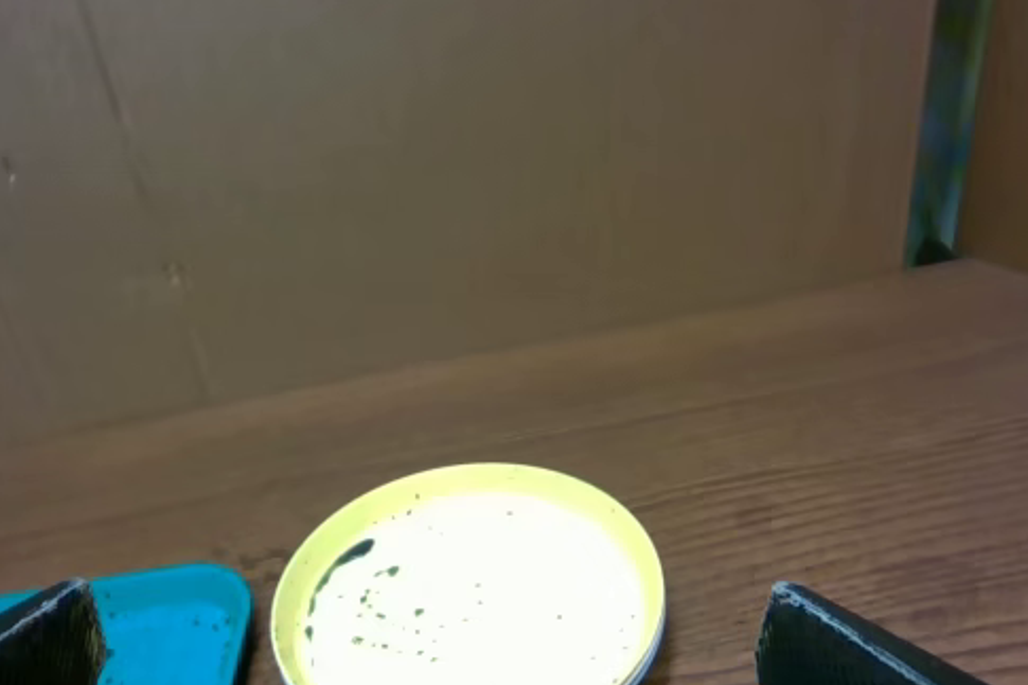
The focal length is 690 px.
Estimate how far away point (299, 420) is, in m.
0.574
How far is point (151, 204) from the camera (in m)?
0.564
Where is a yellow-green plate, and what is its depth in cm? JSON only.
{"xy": [467, 605], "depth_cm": 33.5}
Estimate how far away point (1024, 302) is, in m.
0.542
